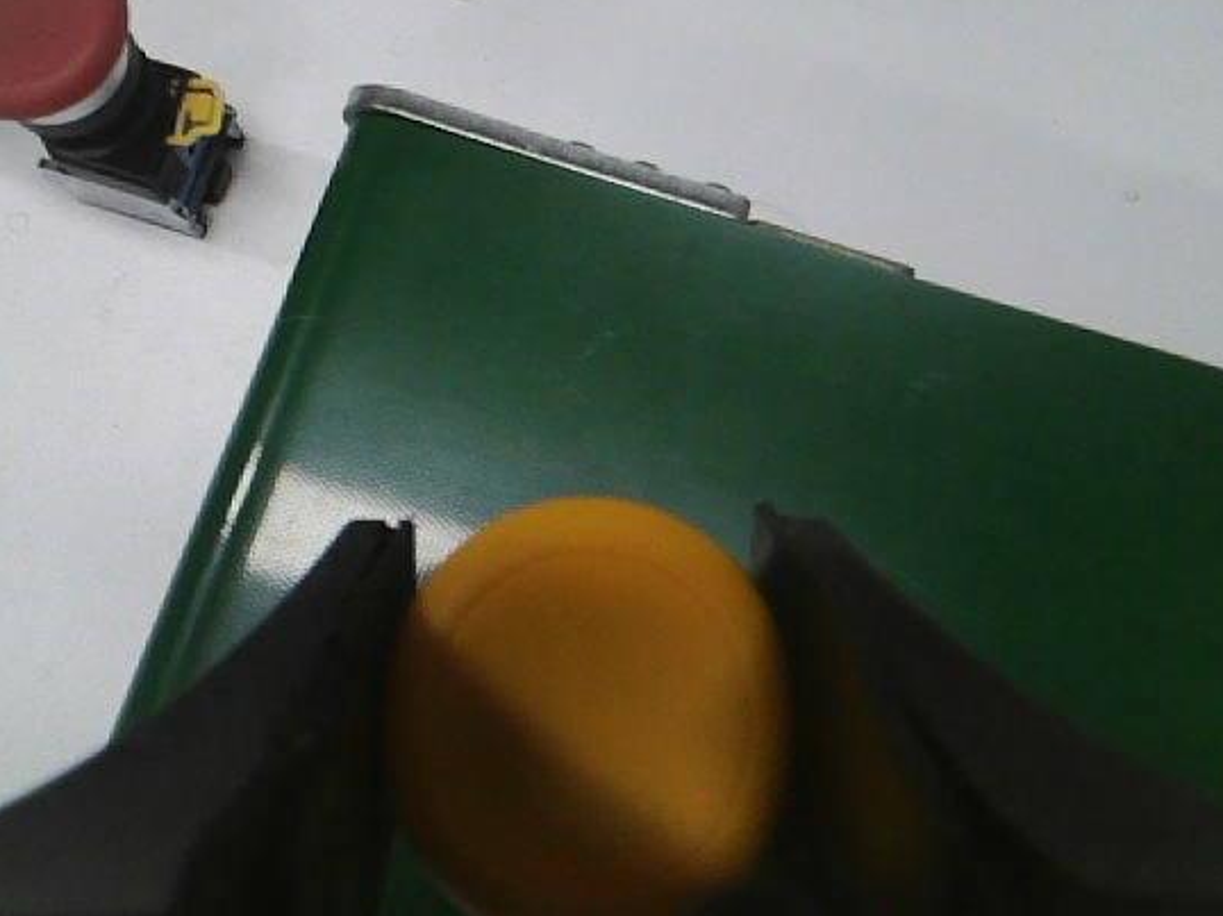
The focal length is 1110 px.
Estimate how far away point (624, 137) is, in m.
0.289
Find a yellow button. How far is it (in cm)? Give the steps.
Location: (589, 739)
Endpoints: (389, 715), (785, 715)
Span in the image = 785 − 389 = 396 px
True span ≈ 3.7 cm
Distance = focal length × true span ÷ span in the image = 1110 × 3.7 ÷ 396 = 10.4 cm
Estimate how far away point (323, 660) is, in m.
0.090
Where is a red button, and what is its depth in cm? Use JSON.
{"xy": [23, 14], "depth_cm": 20.9}
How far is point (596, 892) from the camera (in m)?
0.098
